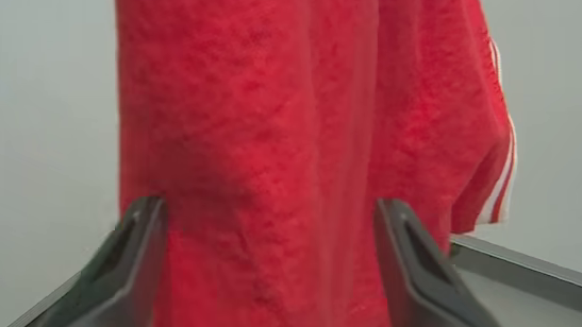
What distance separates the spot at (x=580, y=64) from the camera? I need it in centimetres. 53.3 cm
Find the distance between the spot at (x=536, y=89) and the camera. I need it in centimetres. 56.5 cm
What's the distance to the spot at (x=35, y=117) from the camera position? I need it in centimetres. 55.3 cm
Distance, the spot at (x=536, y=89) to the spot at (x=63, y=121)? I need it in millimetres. 523 mm
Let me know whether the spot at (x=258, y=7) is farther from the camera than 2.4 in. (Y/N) Y
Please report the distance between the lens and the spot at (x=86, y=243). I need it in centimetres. 66.3 cm
